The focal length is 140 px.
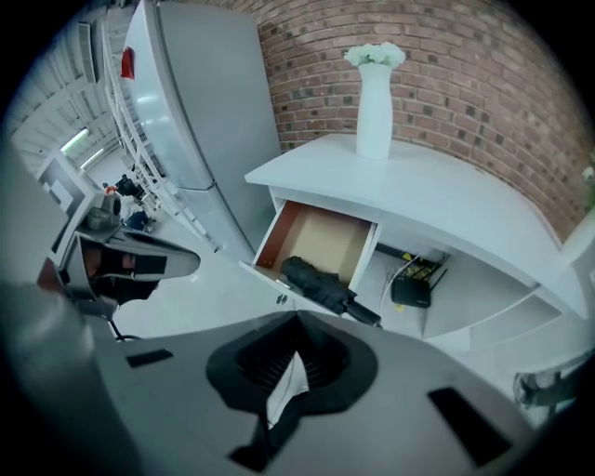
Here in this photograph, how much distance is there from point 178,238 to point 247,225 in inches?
55.26

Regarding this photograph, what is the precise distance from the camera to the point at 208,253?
4.003 feet

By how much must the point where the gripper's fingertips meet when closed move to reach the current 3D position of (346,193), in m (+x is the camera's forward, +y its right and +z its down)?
(0.117, 0.087, -0.130)

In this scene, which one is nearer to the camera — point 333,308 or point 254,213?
point 333,308

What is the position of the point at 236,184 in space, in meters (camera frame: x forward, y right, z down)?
(0.619, -0.297, -0.266)

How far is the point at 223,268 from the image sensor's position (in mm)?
1086

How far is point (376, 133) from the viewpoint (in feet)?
0.898

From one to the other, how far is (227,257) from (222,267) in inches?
3.68

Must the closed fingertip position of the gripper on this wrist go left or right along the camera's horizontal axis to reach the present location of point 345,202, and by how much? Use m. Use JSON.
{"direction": "right", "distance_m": 0.109}

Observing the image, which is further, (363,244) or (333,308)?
(363,244)

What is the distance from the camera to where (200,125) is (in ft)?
1.206

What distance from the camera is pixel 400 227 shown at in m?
0.261

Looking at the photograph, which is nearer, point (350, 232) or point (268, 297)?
point (350, 232)

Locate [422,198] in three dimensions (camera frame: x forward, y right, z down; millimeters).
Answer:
(196, 219, -73)

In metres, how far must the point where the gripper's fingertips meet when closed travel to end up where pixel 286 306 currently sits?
0.805

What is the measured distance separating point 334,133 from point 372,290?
0.959 metres

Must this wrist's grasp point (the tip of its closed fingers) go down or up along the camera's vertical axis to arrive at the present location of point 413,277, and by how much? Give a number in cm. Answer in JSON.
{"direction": "down", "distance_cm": 19.7}

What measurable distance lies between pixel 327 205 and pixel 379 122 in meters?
0.250

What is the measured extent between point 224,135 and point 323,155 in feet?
1.419

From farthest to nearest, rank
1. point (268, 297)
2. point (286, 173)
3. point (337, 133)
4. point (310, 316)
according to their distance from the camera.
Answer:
point (268, 297)
point (337, 133)
point (286, 173)
point (310, 316)

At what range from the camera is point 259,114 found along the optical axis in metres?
0.560

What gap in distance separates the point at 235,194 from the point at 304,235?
406 millimetres

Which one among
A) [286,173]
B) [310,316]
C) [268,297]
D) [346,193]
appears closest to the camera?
[310,316]

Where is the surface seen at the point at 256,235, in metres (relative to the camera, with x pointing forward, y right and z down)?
(0.859, -0.265, -0.026)

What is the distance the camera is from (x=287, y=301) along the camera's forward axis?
841 millimetres

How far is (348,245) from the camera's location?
0.434 meters

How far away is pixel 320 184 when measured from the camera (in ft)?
0.835
